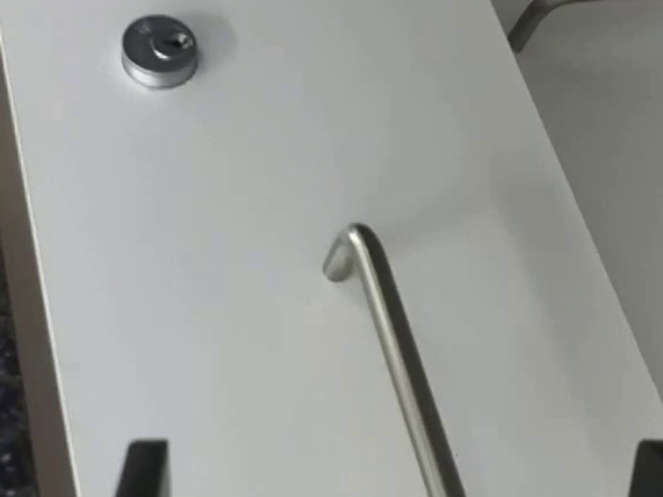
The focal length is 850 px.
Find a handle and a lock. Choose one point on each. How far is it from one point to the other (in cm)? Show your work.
Handle: at (422, 418), depth ≈ 18.6 cm
Lock: at (159, 51), depth ≈ 24.7 cm
Difference across the image ≈ 12.1 cm
Depth difference = 24.7 - 18.6 = 6.1 cm
Total distance = √(difference across the image² + depth difference²) = √(12.1² + 6.1²) = 13.6 cm
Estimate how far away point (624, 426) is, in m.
0.220
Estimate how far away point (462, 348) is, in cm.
22.6
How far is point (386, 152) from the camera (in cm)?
25.0
